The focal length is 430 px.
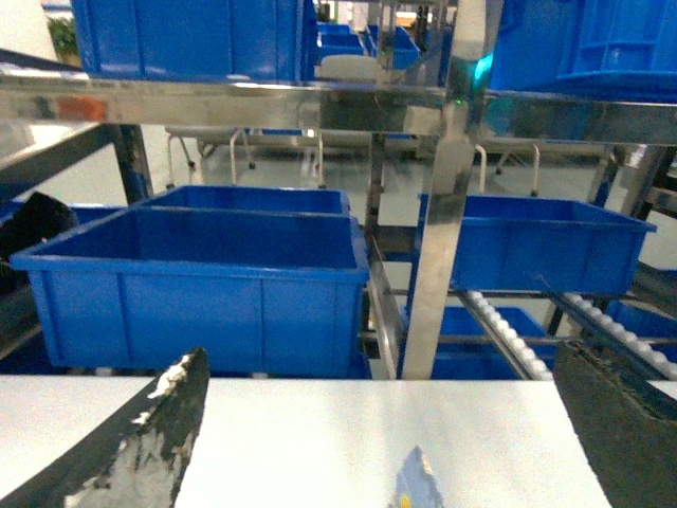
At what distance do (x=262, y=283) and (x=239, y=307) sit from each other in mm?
49

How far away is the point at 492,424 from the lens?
0.48 metres

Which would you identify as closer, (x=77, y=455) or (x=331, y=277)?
(x=77, y=455)

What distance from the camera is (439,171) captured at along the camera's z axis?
16.09 inches

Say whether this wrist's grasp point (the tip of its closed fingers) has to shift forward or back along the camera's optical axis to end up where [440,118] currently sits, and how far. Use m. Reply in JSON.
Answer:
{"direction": "forward", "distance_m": 0.283}

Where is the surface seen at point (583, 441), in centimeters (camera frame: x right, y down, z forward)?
(5.2, 4.0, 9.2)

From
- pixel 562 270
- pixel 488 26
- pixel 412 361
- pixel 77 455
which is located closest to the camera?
pixel 77 455

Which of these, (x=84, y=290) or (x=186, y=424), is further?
(x=84, y=290)

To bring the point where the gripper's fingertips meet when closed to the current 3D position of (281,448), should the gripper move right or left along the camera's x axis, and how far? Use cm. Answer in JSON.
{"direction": "left", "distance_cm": 7.9}

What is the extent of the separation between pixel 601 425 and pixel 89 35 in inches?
29.91

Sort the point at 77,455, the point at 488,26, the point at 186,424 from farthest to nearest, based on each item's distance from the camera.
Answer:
the point at 488,26 → the point at 186,424 → the point at 77,455

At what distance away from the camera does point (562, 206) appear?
1.22 metres

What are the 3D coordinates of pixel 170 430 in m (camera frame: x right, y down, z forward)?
(-0.033, 0.032, 0.080)

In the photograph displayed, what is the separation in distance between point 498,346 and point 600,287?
15.11 inches

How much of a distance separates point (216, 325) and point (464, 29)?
0.46 metres

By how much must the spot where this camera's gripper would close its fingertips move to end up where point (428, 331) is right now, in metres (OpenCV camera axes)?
(0.089, 0.063, 0.405)

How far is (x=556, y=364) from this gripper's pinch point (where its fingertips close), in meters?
0.04

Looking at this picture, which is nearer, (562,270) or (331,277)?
(331,277)

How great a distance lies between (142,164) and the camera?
3.755 feet

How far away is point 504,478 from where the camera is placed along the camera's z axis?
426 millimetres

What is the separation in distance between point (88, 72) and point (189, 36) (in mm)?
153

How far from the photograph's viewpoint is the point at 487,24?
13.56 inches

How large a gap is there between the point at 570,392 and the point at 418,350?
1.420 ft

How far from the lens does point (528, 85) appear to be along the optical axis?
1.551 feet

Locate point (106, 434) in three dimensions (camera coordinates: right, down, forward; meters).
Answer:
(-0.040, 0.029, 0.069)

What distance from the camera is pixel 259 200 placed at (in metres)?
1.19

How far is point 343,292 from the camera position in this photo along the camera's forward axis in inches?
22.34
